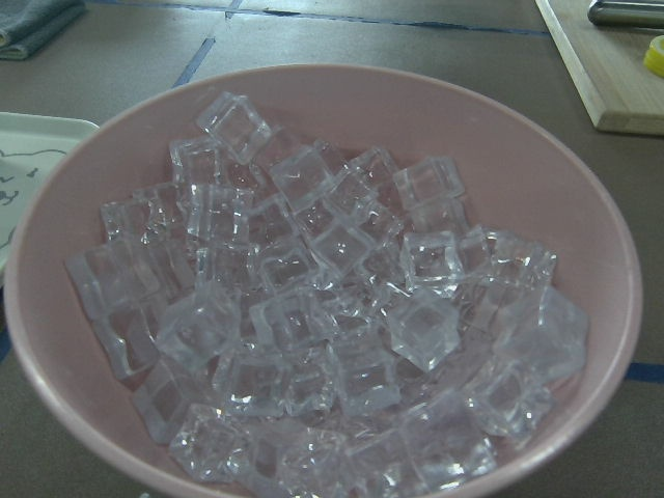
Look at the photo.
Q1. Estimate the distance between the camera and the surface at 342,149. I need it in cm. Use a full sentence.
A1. The estimated depth of the surface at 342,149 from the camera is 24.9cm.

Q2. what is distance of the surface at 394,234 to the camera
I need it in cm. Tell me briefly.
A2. The surface at 394,234 is at a depth of 22.6cm.

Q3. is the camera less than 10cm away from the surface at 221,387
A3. No.

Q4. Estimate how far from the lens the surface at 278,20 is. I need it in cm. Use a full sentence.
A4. From where the picture was taken, the surface at 278,20 is about 50.8cm away.

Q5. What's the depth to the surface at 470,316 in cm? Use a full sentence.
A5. From the viewpoint of this photo, the surface at 470,316 is 19.8cm away.

